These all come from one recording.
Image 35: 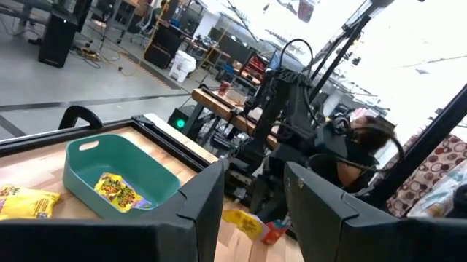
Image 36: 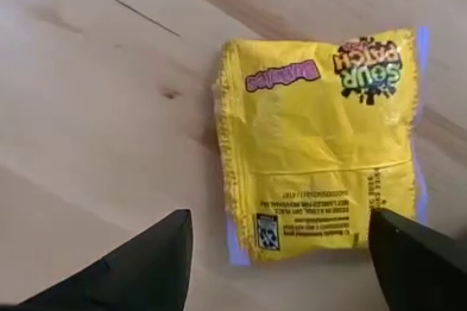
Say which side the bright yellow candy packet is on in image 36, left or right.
right
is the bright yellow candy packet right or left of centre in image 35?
left
